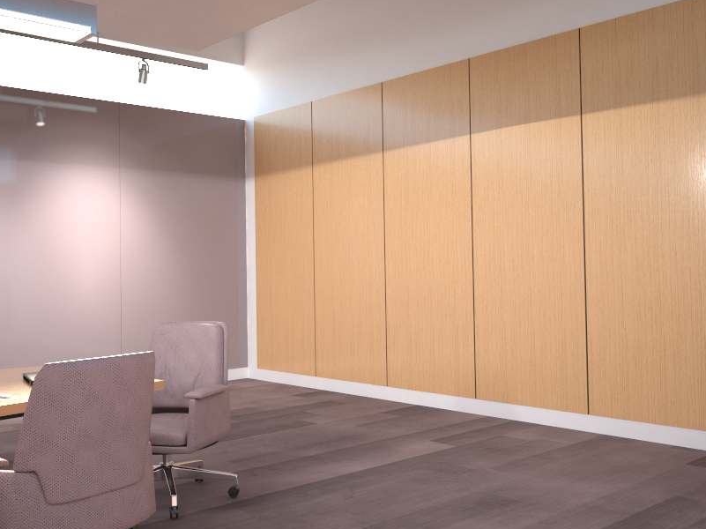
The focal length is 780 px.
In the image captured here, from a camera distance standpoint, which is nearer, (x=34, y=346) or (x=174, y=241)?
(x=34, y=346)

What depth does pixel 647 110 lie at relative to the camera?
5436 mm

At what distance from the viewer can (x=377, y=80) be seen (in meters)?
7.52

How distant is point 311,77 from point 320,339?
2782 mm

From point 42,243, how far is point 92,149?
109 centimetres

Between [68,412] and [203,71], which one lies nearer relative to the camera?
[68,412]

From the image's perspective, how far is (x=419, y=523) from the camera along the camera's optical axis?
12.5 ft

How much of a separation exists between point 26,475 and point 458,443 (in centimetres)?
351

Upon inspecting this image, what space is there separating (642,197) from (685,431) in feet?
5.36

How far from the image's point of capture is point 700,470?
4.66 metres

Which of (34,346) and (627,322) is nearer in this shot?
(627,322)

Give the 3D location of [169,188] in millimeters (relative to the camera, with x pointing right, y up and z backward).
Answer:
(-2002, 835, -8589)

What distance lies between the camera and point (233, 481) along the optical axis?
4659 mm

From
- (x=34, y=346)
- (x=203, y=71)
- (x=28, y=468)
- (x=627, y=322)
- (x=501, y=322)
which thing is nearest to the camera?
(x=28, y=468)

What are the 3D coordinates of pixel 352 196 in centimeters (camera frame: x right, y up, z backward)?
(-1, 68, -781)

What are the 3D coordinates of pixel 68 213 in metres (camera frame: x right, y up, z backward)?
(-2.83, 0.51, -7.86)

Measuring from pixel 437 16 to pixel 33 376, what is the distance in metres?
4.84

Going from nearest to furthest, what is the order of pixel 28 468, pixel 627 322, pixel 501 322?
pixel 28 468 < pixel 627 322 < pixel 501 322

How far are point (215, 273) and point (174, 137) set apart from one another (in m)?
1.59

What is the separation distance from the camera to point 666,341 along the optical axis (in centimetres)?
535

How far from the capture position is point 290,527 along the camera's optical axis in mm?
3803

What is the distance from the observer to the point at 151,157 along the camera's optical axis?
8.45m

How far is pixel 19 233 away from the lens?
7.55 m
